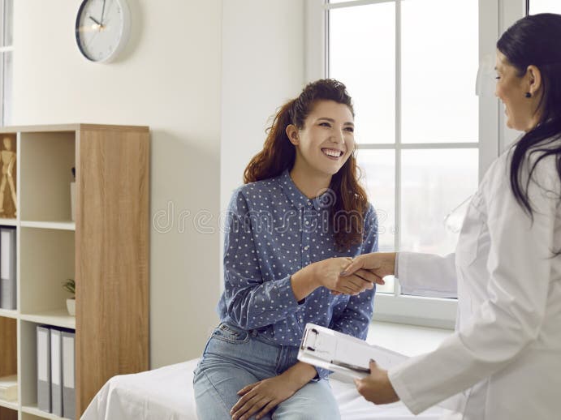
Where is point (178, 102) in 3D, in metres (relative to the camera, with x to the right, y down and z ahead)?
(-0.38, -0.40, 2.53)

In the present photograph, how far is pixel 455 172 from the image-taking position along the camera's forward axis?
2.40 meters

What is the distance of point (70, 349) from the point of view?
2.52 metres

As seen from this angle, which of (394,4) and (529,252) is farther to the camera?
(394,4)

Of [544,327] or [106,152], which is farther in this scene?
[106,152]

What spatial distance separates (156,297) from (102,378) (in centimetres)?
35

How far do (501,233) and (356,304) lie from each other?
875 millimetres

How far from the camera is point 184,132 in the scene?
2.51 meters

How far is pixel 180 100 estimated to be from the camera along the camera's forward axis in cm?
252

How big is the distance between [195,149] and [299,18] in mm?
681

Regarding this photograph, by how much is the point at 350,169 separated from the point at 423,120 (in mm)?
566

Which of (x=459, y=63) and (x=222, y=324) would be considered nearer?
(x=222, y=324)

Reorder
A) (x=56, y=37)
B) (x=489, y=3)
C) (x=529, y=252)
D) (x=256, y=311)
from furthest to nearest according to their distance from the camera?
(x=56, y=37), (x=489, y=3), (x=256, y=311), (x=529, y=252)

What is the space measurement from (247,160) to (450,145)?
0.73 m

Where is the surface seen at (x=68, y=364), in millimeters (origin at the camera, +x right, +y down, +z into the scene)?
(-782, 571, 2521)

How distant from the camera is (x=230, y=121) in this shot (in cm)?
244

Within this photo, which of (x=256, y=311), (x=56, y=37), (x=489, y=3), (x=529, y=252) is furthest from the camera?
(x=56, y=37)

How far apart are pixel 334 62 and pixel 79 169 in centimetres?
105

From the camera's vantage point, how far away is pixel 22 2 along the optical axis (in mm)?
3038

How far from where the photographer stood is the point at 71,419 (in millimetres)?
2500

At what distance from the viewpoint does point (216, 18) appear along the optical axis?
2405 mm

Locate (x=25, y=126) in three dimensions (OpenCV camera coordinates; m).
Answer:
(-0.96, -0.32, 2.57)

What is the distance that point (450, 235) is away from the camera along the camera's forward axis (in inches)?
95.6
